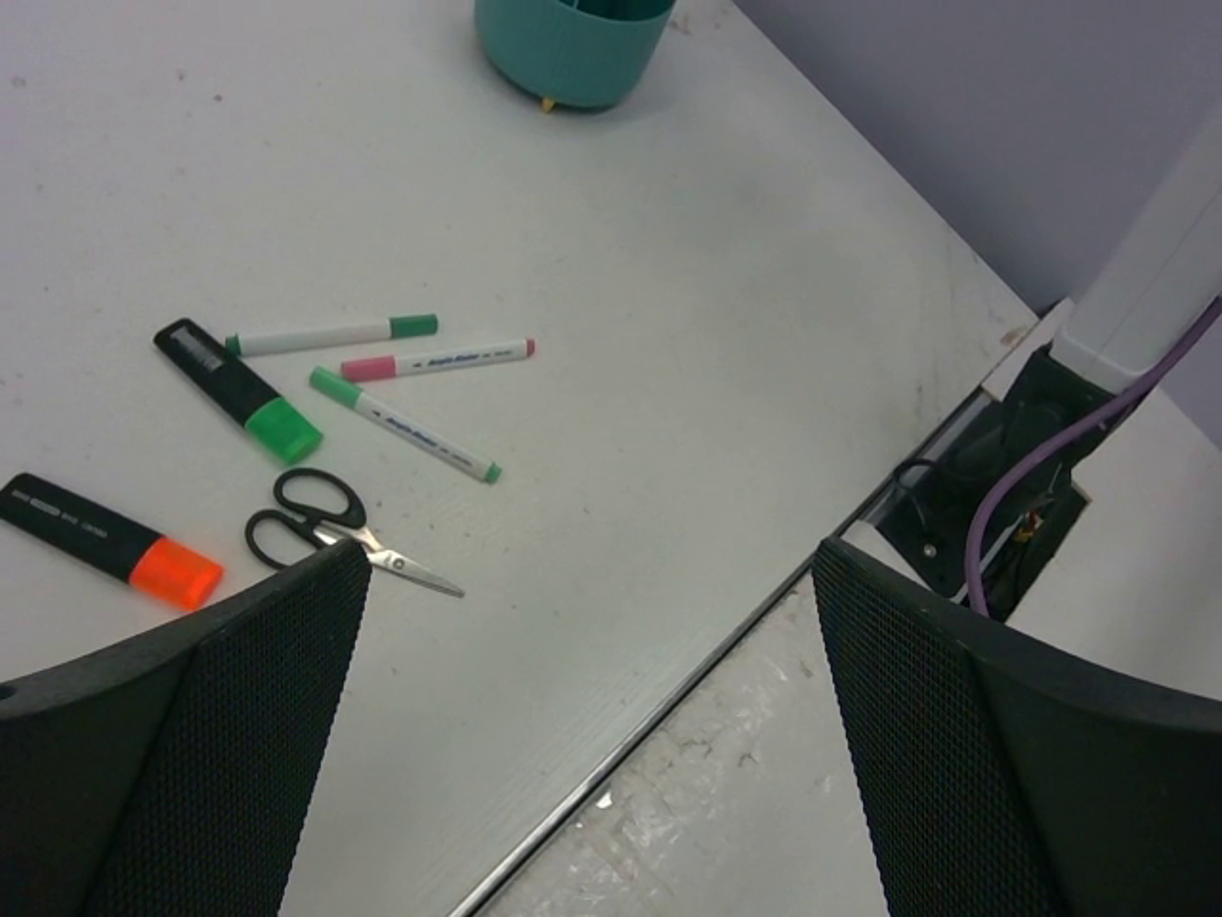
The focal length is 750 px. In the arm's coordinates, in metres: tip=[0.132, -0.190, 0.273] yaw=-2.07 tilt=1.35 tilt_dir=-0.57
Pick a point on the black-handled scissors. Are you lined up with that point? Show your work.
Black-handled scissors: pixel (319, 526)
Going straight down, the gripper lands at: (429, 754)
Offset right in the picture ~ -0.072 m
Offset up in the picture ~ 0.111 m
Picture right, in the arm's axes = (cos(yaw), sin(yaw)) = (cos(-2.07), sin(-2.07)) = (-0.479, -0.878)
Picture up, in the arm's axes = (-sin(yaw), cos(yaw)) = (0.878, -0.479)
Move = offset right * picture right + offset up * picture up = -0.072 * (-0.479, -0.878) + 0.111 * (0.878, -0.479) = (0.132, 0.010) m
Target = tip + move = (0.132, -0.190) + (0.132, 0.010) = (0.264, -0.180) m
Length of the move = sqrt(0.132**2 + 0.010**2) = 0.132 m
Lined up (within 0.02 m)? 0.132 >= 0.02, so no
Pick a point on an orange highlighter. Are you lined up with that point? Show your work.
Orange highlighter: pixel (125, 549)
Going straight down, the gripper lands at: (429, 754)
Offset right in the picture ~ -0.154 m
Offset up in the picture ~ 0.081 m
Picture right, in the arm's axes = (cos(yaw), sin(yaw)) = (cos(-2.07), sin(-2.07)) = (-0.479, -0.878)
Picture up, in the arm's axes = (-sin(yaw), cos(yaw)) = (0.878, -0.479)
Move = offset right * picture right + offset up * picture up = -0.154 * (-0.479, -0.878) + 0.081 * (0.878, -0.479) = (0.145, 0.096) m
Target = tip + move = (0.132, -0.190) + (0.145, 0.096) = (0.277, -0.094) m
Length of the move = sqrt(0.145**2 + 0.096**2) = 0.174 m
Lined up (within 0.02 m)? 0.174 >= 0.02, so no
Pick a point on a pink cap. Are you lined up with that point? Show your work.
Pink cap: pixel (379, 367)
Going straight down, the gripper lands at: (429, 754)
Offset right in the picture ~ -0.057 m
Offset up in the picture ~ 0.211 m
Picture right, in the arm's axes = (cos(yaw), sin(yaw)) = (cos(-2.07), sin(-2.07)) = (-0.479, -0.878)
Picture up, in the arm's axes = (-sin(yaw), cos(yaw)) = (0.878, -0.479)
Move = offset right * picture right + offset up * picture up = -0.057 * (-0.479, -0.878) + 0.211 * (0.878, -0.479) = (0.213, -0.051) m
Target = tip + move = (0.132, -0.190) + (0.213, -0.051) = (0.345, -0.241) m
Length of the move = sqrt(0.213**2 + (-0.051)**2) = 0.219 m
Lined up (within 0.02 m)? 0.219 >= 0.02, so no
